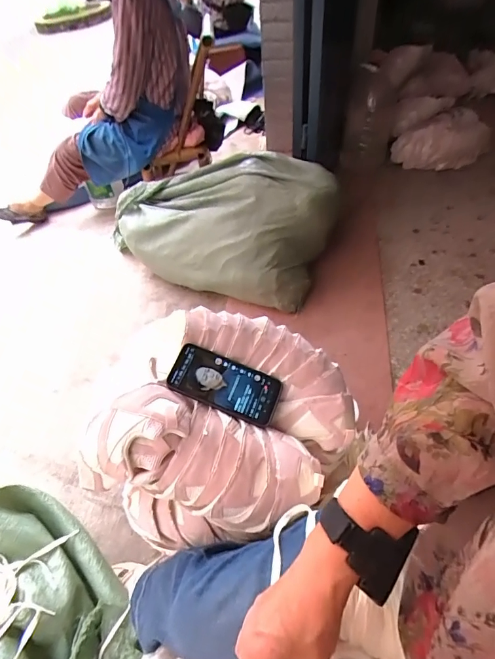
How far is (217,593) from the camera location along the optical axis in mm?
389

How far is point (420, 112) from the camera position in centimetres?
205.7

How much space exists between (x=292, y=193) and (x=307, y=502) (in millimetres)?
918

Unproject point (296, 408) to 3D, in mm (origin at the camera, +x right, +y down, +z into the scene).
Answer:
(76, 125, 603)

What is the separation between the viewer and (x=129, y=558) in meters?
0.823

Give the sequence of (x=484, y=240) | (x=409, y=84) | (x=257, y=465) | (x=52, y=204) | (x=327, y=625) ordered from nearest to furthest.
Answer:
(x=327, y=625), (x=257, y=465), (x=484, y=240), (x=52, y=204), (x=409, y=84)

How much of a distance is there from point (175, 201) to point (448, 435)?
121.8cm

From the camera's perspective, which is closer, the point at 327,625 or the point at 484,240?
the point at 327,625

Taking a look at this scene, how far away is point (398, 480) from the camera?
28.2cm

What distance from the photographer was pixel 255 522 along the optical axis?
1.727 ft

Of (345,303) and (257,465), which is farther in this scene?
(345,303)

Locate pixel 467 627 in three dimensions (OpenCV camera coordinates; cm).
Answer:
(13.8, 18.8, 24.2)

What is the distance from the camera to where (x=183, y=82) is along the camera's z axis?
59.33 inches

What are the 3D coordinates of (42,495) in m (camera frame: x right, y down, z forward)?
(-0.386, 0.312, 0.725)

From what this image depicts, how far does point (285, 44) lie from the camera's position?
5.905 feet

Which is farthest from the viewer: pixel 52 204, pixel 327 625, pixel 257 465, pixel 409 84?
pixel 409 84

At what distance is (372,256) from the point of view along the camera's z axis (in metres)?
1.430

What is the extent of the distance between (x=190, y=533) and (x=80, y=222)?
169.5 centimetres

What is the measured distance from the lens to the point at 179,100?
1.539 meters

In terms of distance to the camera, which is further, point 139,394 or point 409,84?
point 409,84

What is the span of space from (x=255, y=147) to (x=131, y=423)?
2187 mm

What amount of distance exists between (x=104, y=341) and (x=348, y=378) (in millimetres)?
794

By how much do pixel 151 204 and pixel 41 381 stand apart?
0.686 meters
